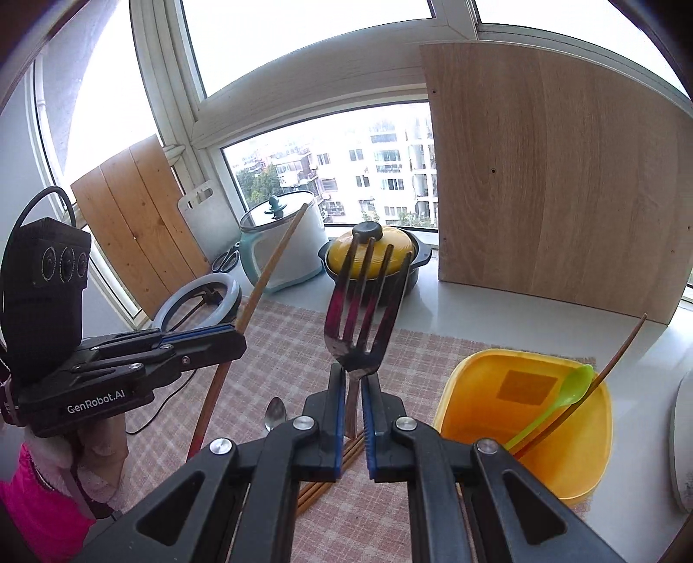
<question>How distant is the yellow plastic tub at (526,411) from the spot at (394,520)? Use metres. A rough figure will do.</question>
<answer>About 0.18 metres</answer>
<question>I need to know which of the yellow plastic tub at (526,411) and the spot at (321,303) is farther from the camera.</question>
<answer>The spot at (321,303)</answer>
<question>What's the camera depth reading for the spot at (474,268)? Use metres. A rough figure will do.</question>
<answer>About 0.42 metres</answer>
